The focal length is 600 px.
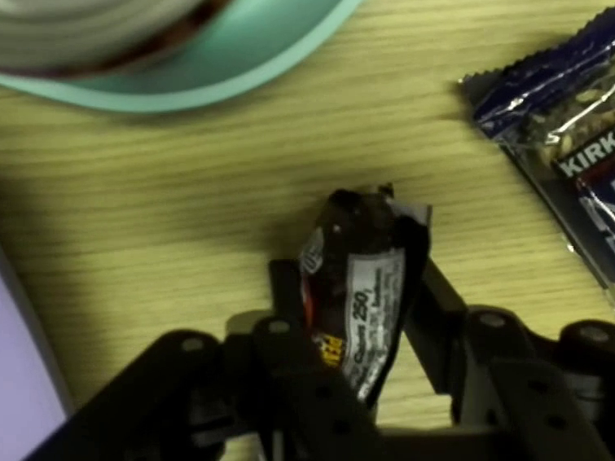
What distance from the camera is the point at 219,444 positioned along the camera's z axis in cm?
12.3

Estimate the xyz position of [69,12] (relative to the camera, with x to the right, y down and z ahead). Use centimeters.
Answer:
(-5.9, -5.4, 14.4)

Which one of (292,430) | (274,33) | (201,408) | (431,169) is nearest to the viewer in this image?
(292,430)

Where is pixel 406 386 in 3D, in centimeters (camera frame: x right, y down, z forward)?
(3.0, 4.9, 19.1)

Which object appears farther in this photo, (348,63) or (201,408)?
(348,63)

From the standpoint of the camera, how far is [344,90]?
165 mm

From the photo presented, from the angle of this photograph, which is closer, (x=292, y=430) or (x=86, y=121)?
(x=292, y=430)

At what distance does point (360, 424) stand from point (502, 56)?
117mm

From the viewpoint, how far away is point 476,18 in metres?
0.165

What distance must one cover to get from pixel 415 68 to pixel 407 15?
0.014 metres

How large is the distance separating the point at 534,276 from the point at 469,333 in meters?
0.069

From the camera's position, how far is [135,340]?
6.84 inches

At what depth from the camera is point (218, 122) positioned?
16.2cm

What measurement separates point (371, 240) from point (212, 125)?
0.178 feet

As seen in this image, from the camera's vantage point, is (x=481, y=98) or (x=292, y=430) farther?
(x=481, y=98)

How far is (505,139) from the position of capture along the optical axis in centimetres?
16.7

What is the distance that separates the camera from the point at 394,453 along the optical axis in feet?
0.308

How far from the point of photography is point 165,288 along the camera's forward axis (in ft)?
0.561

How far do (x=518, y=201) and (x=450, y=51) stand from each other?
0.157 feet

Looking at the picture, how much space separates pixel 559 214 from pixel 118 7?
131 millimetres

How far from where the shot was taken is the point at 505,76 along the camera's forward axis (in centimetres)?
16.2

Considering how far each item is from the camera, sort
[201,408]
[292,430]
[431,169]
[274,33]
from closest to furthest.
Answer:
[292,430] → [201,408] → [274,33] → [431,169]

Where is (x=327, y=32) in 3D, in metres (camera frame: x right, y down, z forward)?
(0.005, -0.047, 0.144)
